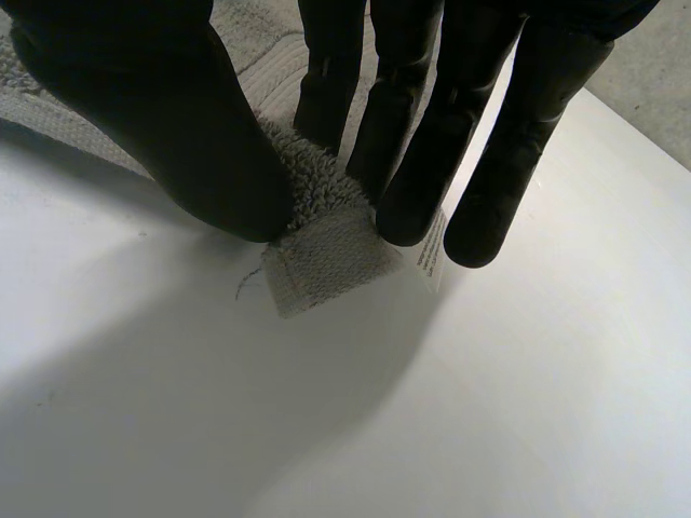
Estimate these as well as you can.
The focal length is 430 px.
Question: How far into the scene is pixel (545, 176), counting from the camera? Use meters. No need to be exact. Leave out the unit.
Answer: 0.29

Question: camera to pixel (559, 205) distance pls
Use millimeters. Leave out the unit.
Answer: 269

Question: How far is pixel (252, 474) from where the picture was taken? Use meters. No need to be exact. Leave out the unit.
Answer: 0.12

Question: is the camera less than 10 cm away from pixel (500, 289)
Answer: no

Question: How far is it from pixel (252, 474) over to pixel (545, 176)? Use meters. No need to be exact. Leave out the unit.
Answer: 0.27

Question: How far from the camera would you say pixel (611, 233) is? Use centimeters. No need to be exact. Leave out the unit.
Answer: 28

